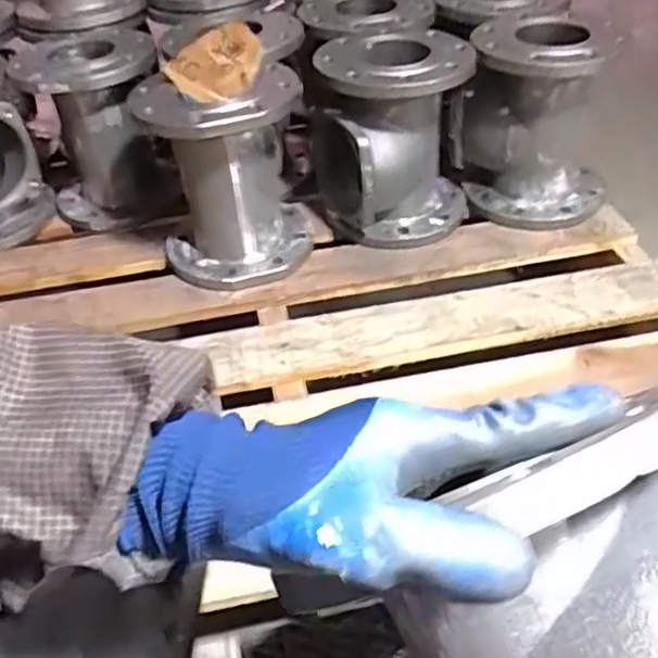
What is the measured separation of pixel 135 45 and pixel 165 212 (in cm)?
25.5

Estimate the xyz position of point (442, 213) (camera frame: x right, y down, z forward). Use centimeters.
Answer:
(16.6, -17.0, 102.5)

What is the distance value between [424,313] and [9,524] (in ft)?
2.295

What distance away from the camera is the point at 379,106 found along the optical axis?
87.8 centimetres

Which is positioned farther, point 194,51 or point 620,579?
point 194,51

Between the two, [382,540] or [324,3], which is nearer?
[382,540]

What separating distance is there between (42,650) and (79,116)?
2.882ft

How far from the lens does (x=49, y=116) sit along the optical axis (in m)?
1.751

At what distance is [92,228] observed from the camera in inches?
44.07

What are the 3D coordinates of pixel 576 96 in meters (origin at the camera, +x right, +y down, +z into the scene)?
(0.321, -0.302, 0.907)

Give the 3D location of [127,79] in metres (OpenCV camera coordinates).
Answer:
(-0.278, -0.344, 0.964)

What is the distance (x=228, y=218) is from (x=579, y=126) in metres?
0.494

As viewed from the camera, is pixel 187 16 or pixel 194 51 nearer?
pixel 194 51

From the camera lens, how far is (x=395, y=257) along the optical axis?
97.4 cm

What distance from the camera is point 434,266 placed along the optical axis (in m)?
0.973

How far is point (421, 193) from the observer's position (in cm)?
102.7

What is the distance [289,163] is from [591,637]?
0.995 meters

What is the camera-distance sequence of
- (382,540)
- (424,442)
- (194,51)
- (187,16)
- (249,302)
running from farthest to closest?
(187,16) > (249,302) > (194,51) > (424,442) > (382,540)

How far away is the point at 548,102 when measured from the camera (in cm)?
92.1

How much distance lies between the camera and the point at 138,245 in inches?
42.23

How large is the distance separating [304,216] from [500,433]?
83.5 cm

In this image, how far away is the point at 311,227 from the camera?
41.39 inches

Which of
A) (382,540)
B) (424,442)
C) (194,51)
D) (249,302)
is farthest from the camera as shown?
(249,302)
